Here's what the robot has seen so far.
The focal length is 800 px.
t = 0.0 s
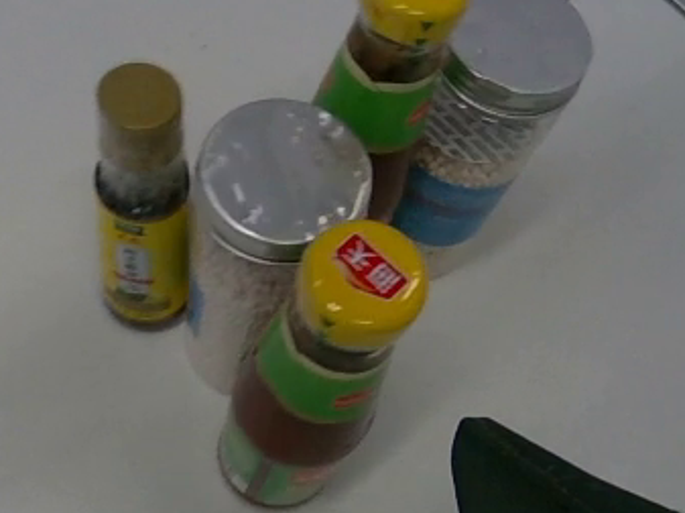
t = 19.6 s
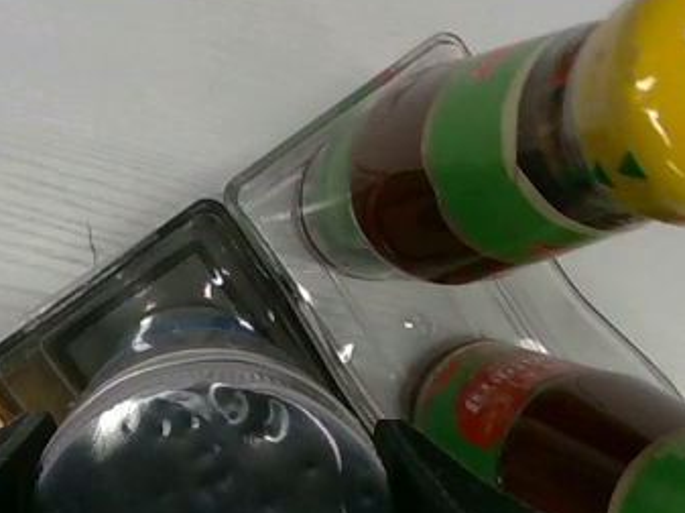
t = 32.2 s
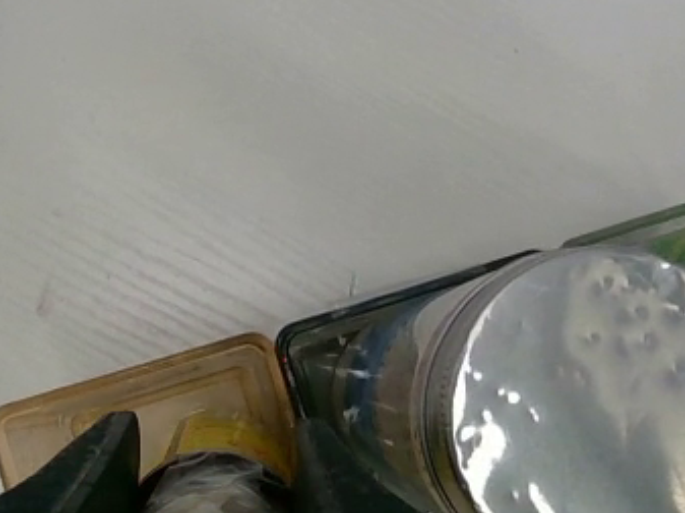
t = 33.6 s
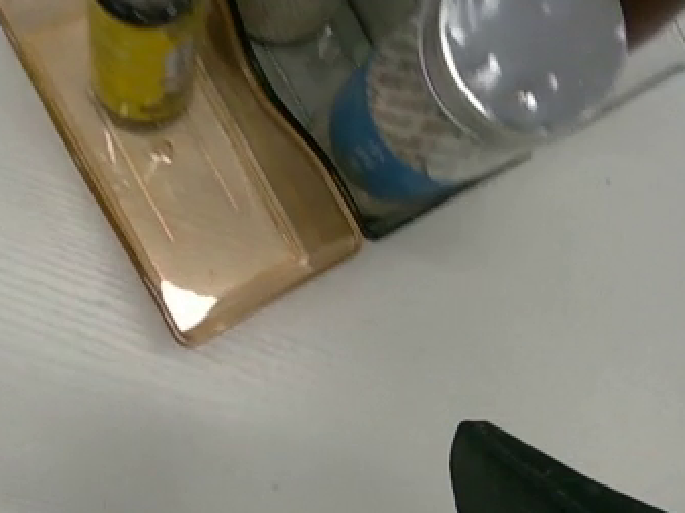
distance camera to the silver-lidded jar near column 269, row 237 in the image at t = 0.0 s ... 25 cm
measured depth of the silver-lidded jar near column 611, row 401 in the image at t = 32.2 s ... 13 cm
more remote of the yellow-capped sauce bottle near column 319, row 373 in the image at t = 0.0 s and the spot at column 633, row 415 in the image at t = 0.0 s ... the spot at column 633, row 415 in the image at t = 0.0 s
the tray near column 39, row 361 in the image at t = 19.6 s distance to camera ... 20 cm
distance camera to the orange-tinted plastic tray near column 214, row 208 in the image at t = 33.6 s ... 35 cm
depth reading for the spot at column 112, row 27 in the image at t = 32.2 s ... 29 cm
